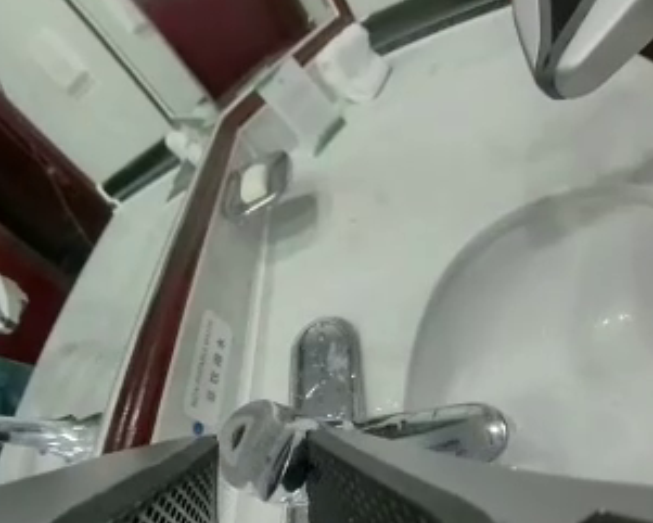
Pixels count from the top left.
Does the gap between the lens and pixel (129, 356) exceed 10 centimeters? Write 1 for yes and 0 for no.
1

Depth check: which is nearer the camera, pixel (155, 422) or pixel (165, 498)? Answer in a sentence.
Of pixel (155, 422) and pixel (165, 498), the shallower in depth is pixel (165, 498).

how much deeper in the frame is pixel (456, 380) than pixel (129, 480)
(in cm) Answer in a sentence.
How much farther pixel (456, 380) is than pixel (129, 480) from the camera: 17.3 centimeters.

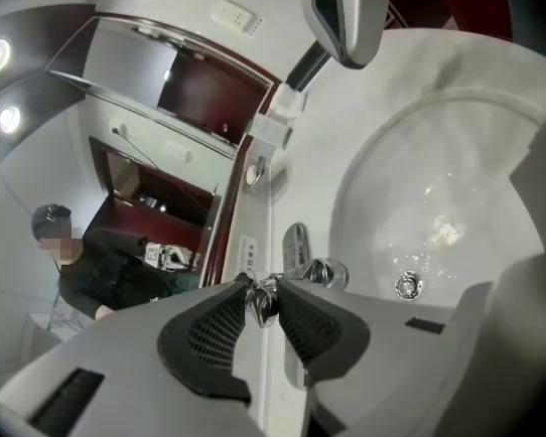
Does the gap between the lens and pixel (274, 234) exceed 50 centimeters? Write 1 for yes and 0 for no.
0

Depth check: which is nearer the camera, pixel (175, 147) or pixel (310, 183)? Answer in a sentence.
Of pixel (175, 147) and pixel (310, 183), the shallower in depth is pixel (310, 183).

how much deeper in the frame is pixel (129, 211) than pixel (285, 226)
(in cm) Answer in a sentence.
How much farther pixel (129, 211) is than pixel (285, 226) from the camera: 82.7 centimeters.

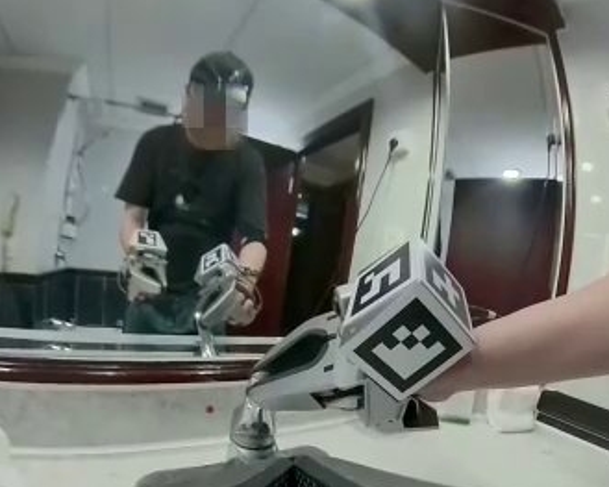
Does the gap between the lens and pixel (539, 424) exceed 28 centimeters? Write 1 for yes and 0 for no.
1

Depth check: which is nearer the camera, pixel (426, 187) or pixel (411, 447)? Answer in a sentence.
Of pixel (426, 187) and pixel (411, 447), the shallower in depth is pixel (411, 447).

